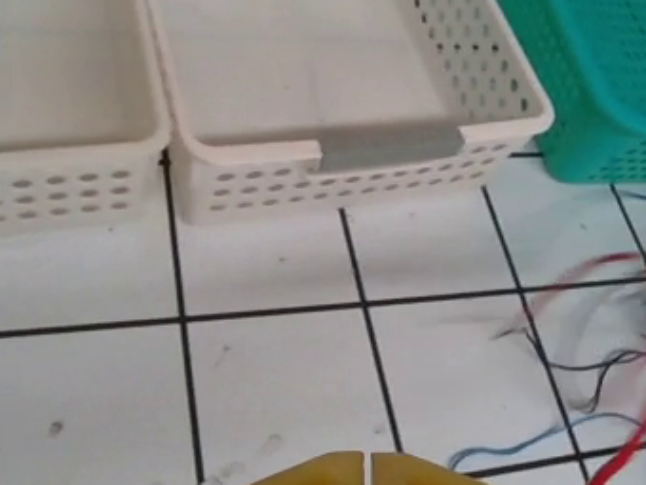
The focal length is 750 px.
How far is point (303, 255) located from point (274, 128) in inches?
3.51

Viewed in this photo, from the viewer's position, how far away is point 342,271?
0.428 meters

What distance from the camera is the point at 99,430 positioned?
13.95 inches

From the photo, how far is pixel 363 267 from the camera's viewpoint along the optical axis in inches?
17.02

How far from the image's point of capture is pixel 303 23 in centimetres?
51.8

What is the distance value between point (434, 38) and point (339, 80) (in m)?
0.076

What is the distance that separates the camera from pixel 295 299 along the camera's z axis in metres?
0.412

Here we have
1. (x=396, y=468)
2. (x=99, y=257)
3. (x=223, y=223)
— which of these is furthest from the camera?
(x=223, y=223)

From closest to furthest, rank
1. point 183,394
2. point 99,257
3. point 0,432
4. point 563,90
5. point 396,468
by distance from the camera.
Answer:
point 396,468, point 0,432, point 183,394, point 99,257, point 563,90

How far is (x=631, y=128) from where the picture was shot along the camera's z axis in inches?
15.39

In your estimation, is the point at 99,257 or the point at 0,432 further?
the point at 99,257

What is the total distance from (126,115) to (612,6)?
0.416 m

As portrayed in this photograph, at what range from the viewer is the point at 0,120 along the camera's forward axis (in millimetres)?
424

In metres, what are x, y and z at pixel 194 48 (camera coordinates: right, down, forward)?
(-0.082, -0.125, 0.483)

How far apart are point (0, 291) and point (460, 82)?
11.94 inches

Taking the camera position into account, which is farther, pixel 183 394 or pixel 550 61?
pixel 550 61

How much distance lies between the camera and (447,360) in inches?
16.31

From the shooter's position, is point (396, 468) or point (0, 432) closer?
point (396, 468)

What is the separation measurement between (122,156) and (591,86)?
247 mm

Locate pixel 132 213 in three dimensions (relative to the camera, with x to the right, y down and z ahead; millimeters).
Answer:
(-101, -15, 404)

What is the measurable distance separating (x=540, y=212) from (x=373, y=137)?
0.534 ft

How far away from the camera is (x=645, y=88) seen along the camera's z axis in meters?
0.569

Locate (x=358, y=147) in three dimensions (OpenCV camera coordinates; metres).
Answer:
(0.017, -0.047, 0.368)
